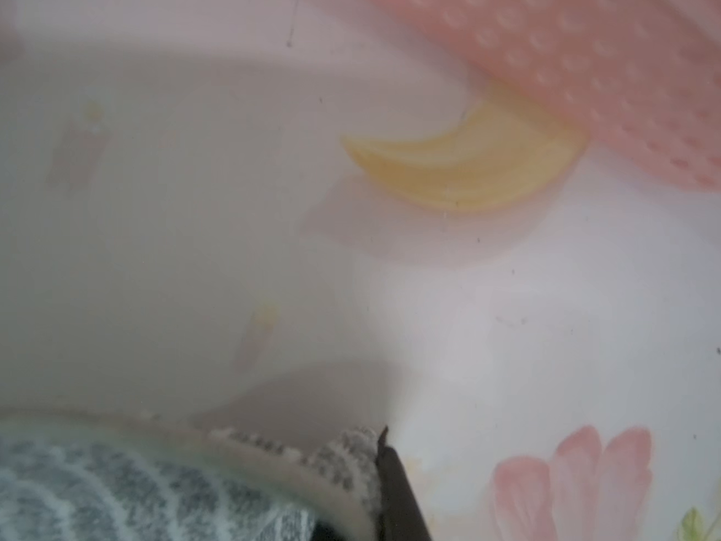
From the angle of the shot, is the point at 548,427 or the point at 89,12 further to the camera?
the point at 548,427

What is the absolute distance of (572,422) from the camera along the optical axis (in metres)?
0.206

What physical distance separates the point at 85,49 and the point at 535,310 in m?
0.229

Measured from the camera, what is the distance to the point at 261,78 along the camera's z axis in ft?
0.524

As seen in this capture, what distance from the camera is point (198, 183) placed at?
0.536ft

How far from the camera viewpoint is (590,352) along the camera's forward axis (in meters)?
0.201

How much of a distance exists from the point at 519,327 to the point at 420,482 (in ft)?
0.300

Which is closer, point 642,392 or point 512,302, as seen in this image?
point 512,302

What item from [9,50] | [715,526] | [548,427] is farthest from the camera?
[715,526]

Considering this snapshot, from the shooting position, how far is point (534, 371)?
0.641 ft

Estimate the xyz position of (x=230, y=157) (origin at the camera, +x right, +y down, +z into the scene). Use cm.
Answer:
(-5.7, -4.6, 16.3)

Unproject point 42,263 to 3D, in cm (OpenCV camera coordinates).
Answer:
(-13.5, -0.3, 15.9)

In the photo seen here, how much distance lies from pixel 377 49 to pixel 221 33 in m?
0.066

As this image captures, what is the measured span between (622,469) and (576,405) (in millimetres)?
58

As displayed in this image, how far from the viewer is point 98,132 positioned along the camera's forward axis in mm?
154

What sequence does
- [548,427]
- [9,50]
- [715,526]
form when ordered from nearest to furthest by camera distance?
[9,50] < [548,427] < [715,526]

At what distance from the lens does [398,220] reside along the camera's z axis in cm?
17.4

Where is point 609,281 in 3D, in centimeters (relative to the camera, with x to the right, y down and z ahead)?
(13.3, 0.5, 19.7)

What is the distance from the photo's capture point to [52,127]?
152 mm

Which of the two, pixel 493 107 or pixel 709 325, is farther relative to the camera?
pixel 709 325

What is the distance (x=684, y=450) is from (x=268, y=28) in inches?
12.65

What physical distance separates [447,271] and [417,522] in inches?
4.77

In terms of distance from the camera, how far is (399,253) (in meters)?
0.176
